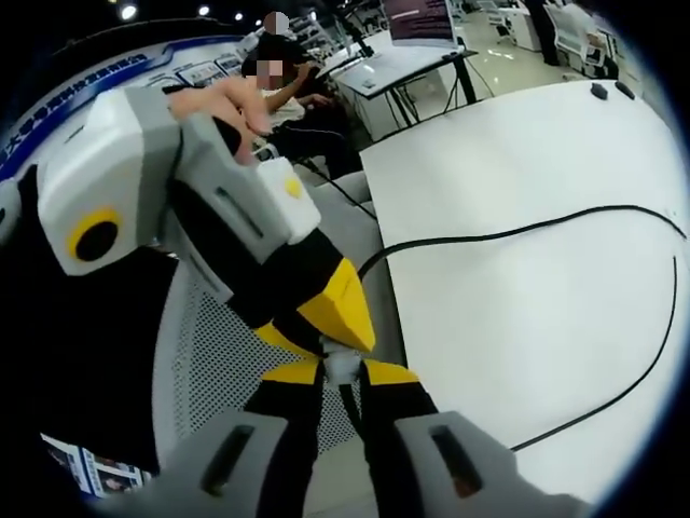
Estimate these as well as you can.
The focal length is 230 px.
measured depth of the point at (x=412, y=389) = 7.6 centimetres
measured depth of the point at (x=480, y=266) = 24.4 centimetres
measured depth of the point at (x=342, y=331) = 9.4 centimetres
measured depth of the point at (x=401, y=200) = 35.7 centimetres
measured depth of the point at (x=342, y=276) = 9.2 centimetres
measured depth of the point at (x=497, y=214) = 25.7 centimetres
